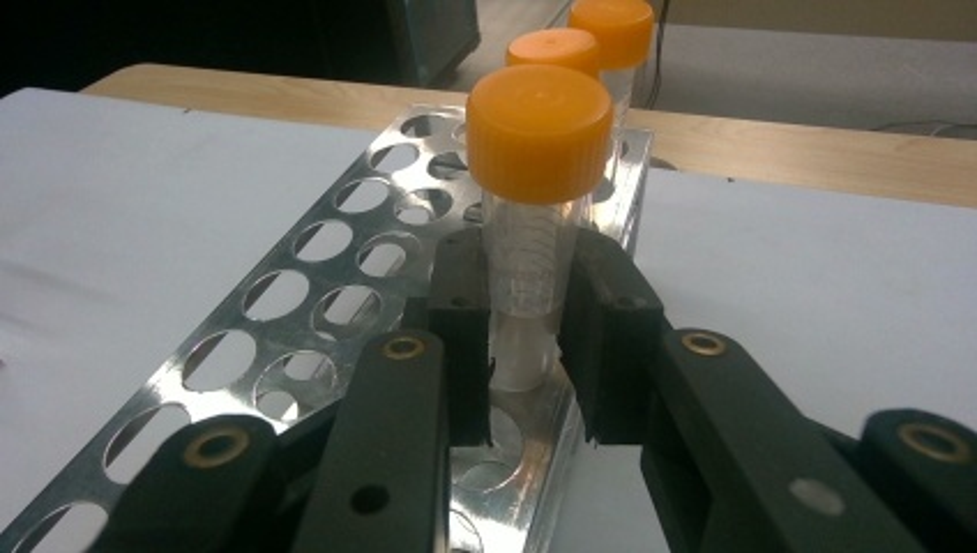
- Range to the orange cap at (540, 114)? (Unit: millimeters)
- Roughly 63mm
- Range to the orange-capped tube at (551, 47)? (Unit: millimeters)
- Roughly 108mm
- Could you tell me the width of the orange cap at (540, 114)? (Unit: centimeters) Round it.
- Roughly 2cm
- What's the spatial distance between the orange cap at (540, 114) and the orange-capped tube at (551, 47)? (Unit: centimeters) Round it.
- Roughly 5cm
